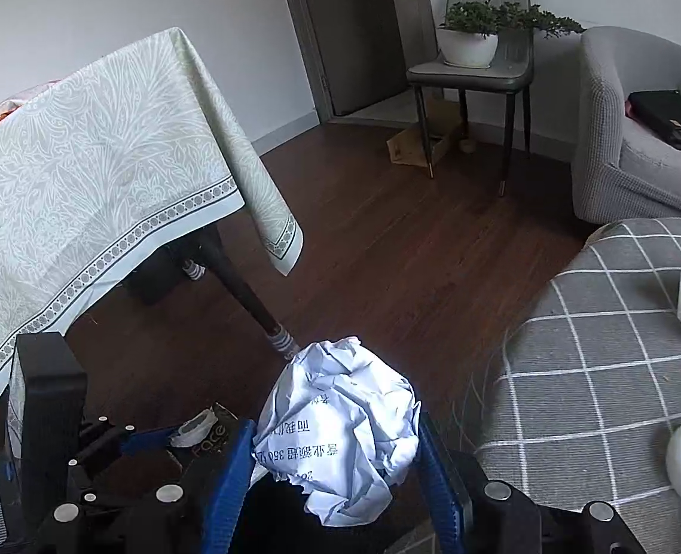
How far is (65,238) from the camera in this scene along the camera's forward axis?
1.187 feet

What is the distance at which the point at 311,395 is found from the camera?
0.104 metres

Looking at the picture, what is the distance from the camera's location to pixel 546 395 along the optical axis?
0.136 m

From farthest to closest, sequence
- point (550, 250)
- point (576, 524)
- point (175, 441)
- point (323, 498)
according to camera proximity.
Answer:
1. point (550, 250)
2. point (175, 441)
3. point (323, 498)
4. point (576, 524)

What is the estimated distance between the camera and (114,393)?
869mm

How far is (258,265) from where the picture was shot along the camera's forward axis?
116.0cm

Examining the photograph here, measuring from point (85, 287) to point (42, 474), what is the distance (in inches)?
14.62

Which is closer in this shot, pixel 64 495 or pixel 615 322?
pixel 64 495

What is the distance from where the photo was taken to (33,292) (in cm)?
33.6

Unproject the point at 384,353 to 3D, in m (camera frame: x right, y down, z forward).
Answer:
(0.100, 0.171, 0.806)

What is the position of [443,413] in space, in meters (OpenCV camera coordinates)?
(0.204, 0.262, 0.666)

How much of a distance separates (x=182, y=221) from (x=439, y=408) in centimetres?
57.2

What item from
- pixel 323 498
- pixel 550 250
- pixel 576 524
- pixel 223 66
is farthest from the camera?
pixel 223 66

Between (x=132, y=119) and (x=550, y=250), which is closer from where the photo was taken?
(x=132, y=119)

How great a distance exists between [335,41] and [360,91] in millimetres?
409

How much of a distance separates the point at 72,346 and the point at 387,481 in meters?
1.414

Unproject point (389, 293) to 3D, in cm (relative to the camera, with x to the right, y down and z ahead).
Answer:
(12.7, 4.1, 94.4)

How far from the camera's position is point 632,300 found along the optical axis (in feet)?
0.529

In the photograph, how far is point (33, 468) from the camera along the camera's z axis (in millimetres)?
97

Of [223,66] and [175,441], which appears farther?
[223,66]

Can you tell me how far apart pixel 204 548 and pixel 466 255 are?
1.026 m

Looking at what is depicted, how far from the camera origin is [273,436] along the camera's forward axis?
100mm

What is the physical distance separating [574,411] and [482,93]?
1.666 meters
